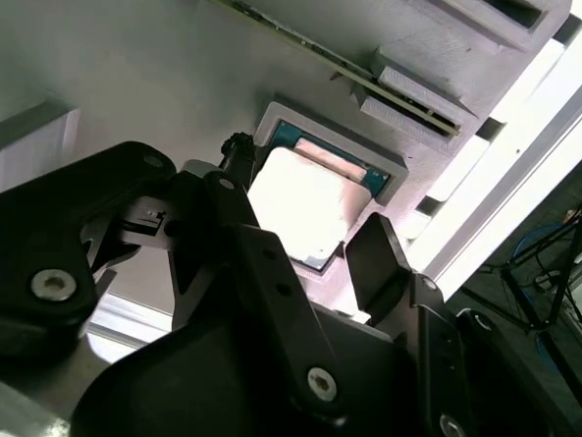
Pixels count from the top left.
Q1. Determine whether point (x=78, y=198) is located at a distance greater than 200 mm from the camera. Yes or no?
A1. No

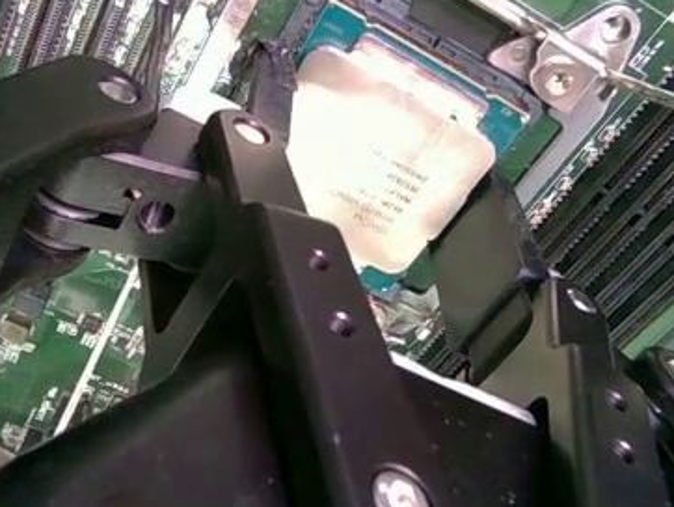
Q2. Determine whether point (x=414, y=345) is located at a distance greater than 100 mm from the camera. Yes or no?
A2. Yes

